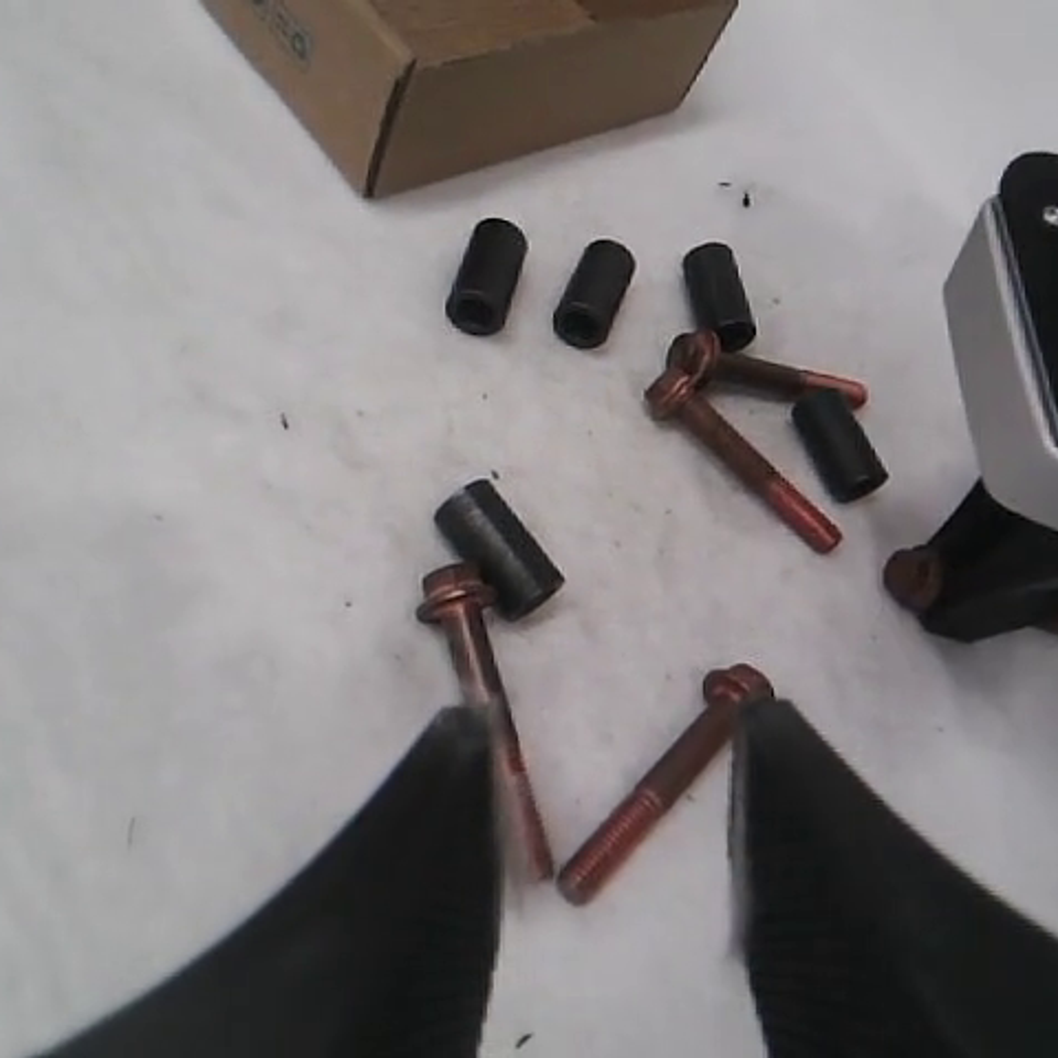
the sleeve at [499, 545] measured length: 4 centimetres.
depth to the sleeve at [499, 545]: 27 centimetres.
